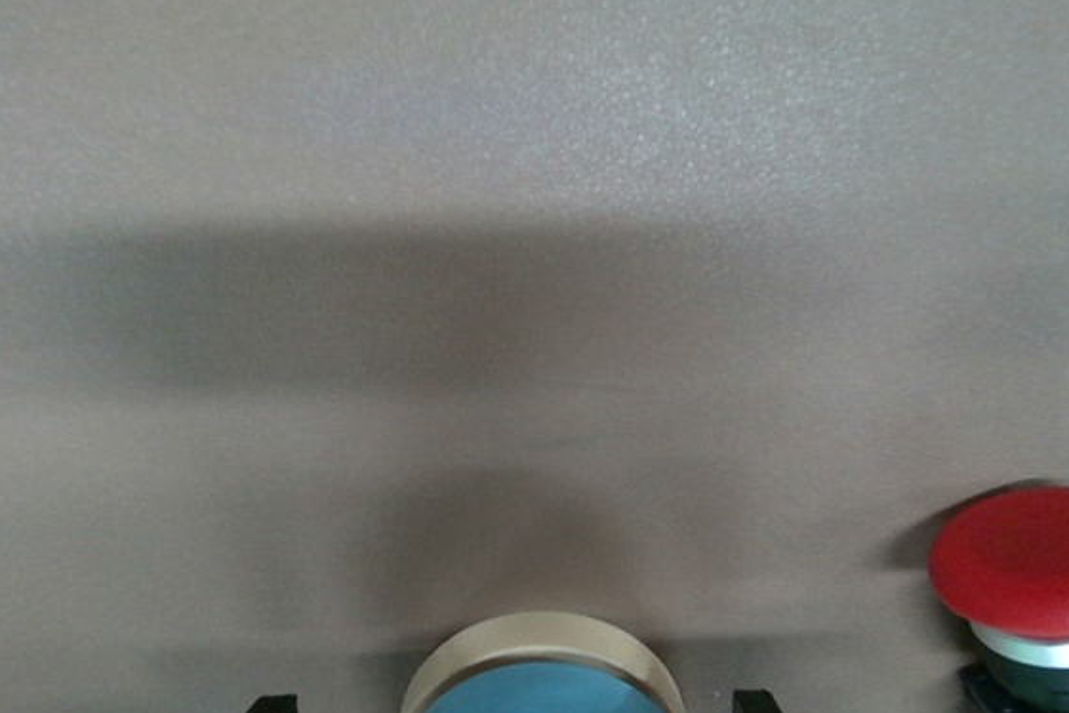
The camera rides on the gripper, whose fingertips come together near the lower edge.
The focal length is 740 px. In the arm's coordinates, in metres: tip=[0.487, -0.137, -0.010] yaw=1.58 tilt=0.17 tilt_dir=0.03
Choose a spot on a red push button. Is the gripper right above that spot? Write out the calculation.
Red push button: at (1052, 569)
Where the gripper would land: (516, 706)
Offset right in the image ≈ 0.094 m
Offset up in the image ≈ 0.044 m
Image right, in the arm's axes = (cos(yaw), sin(yaw)) = (cos(1.58), sin(1.58)) = (-0.009, 1.000)
Image up, in the arm's axes = (-sin(yaw), cos(yaw)) = (-1.000, -0.009)
Move = offset right × image right + offset up × image up = 0.094 × (-0.009, 1.000) + 0.044 × (-1.000, -0.009) = (-0.045, 0.094) m
Goal = tip + move = (0.487, -0.137) + (-0.045, 0.094) = (0.442, -0.043) m
Length of the move = √((-0.045)² + 0.094²) = 0.104 m
Lined up (within 0.02 m)? 0.104 ≥ 0.02, so no
